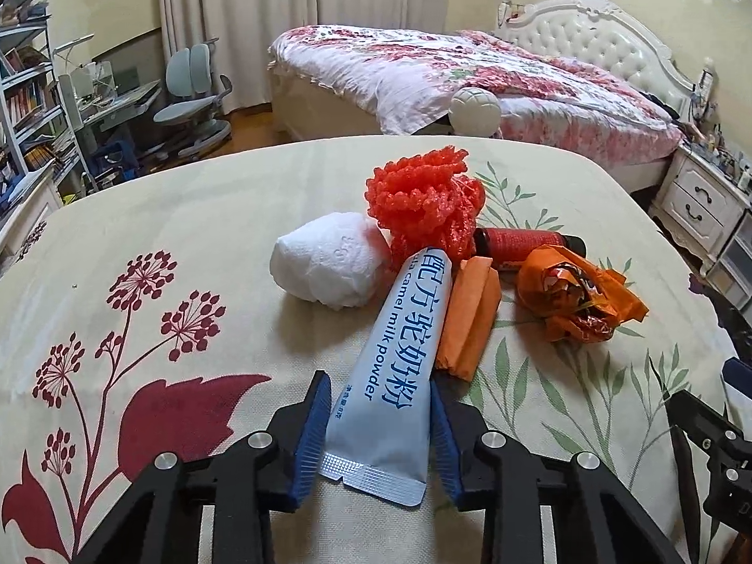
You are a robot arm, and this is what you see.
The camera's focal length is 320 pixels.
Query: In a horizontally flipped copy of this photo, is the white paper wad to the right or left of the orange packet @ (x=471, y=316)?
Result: right
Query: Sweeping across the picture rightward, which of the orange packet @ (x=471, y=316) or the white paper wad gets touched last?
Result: the orange packet
